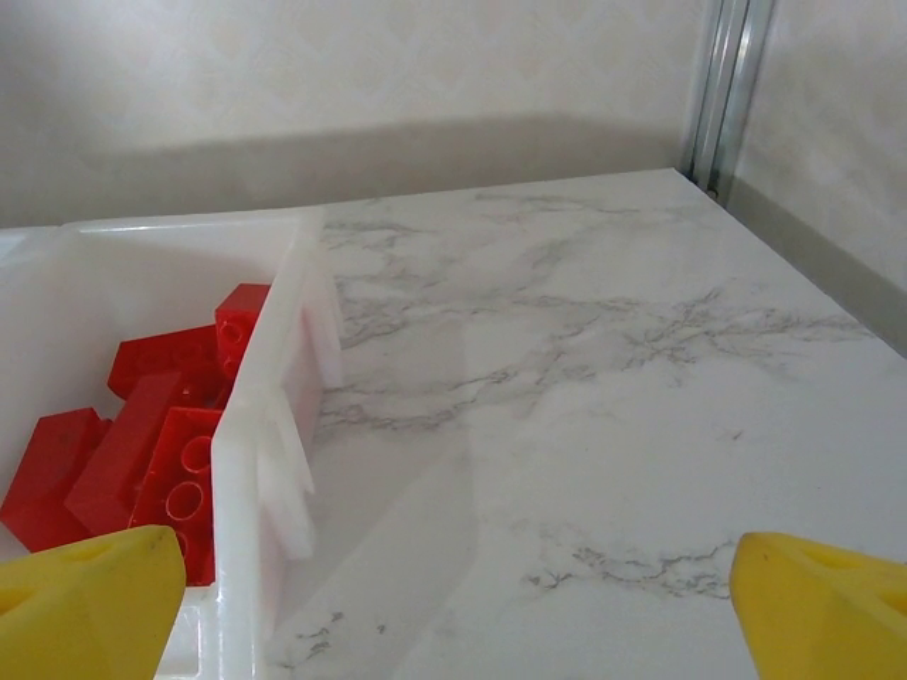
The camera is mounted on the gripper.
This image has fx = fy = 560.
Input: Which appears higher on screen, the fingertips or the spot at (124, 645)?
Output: The fingertips are higher in the picture.
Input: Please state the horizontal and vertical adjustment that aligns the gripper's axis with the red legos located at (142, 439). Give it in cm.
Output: Shift 11.4 cm to the left and 4.3 cm down.
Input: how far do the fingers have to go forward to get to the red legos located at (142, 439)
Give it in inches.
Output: Estimated 3.8 in.
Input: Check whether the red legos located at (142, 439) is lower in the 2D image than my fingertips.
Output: No.
